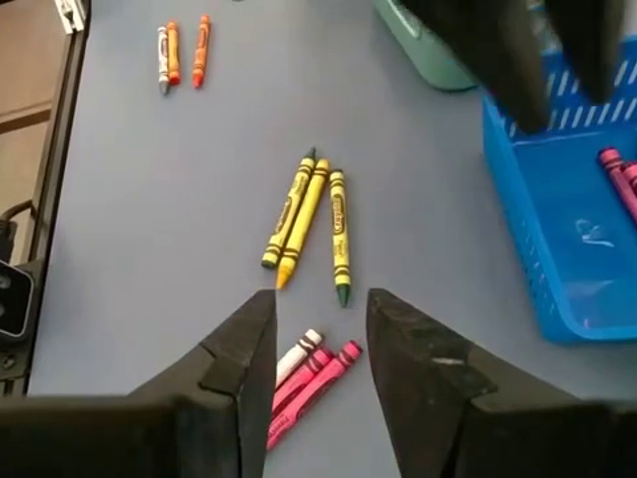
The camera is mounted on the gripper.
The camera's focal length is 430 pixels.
The fingertips would draw level with the blue tray at <605, 296> after a forward move of 0.091 metres.
Relative to the jaws, the side-to-side position of the blue tray at <605, 296> is 0.148 metres right.
